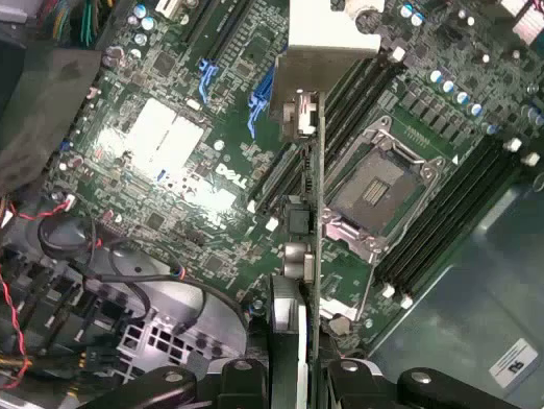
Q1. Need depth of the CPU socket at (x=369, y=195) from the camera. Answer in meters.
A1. around 0.343m

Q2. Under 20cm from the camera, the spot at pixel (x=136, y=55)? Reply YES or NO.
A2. NO

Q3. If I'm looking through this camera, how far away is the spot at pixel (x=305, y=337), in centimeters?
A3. around 12.8cm

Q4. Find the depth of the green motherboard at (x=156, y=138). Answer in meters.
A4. around 0.334m

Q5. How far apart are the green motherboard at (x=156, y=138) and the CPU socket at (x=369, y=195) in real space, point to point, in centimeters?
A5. around 18.1cm

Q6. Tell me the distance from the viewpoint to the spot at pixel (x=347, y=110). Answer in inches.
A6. around 13.3in

